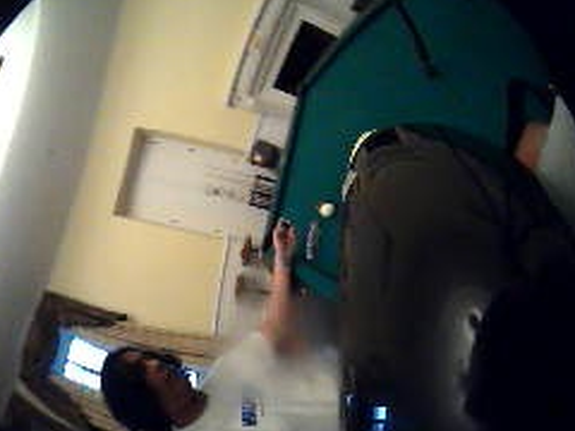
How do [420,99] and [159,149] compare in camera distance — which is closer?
[420,99]

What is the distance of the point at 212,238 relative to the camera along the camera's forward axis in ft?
9.04

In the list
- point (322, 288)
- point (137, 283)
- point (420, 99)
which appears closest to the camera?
point (420, 99)

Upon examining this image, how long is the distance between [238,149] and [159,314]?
2.83 metres

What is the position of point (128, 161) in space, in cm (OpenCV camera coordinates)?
(-258.2, -95.4, 235.0)

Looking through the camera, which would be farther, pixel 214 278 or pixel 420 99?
pixel 214 278

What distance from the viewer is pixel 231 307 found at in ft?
8.37

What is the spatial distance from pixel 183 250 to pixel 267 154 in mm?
2002

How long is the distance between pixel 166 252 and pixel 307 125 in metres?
2.58

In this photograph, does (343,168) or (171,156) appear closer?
(343,168)

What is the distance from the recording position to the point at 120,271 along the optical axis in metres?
1.98

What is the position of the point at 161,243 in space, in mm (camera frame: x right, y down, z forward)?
(-1890, 389, 2406)

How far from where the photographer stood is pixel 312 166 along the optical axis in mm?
878

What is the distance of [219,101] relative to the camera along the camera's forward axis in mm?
2706

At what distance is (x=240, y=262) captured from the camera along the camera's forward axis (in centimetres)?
287.4

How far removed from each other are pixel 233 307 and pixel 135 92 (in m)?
4.00

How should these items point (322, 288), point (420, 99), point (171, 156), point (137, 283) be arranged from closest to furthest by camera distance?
point (420, 99)
point (322, 288)
point (137, 283)
point (171, 156)

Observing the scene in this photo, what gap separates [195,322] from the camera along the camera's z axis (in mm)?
2215

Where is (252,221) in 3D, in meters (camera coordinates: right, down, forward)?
(-0.596, 0.098, 3.171)

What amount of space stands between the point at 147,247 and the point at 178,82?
9.034 feet

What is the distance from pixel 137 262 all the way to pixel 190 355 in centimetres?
154.1

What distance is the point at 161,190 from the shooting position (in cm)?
270.0

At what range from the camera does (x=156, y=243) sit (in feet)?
7.79
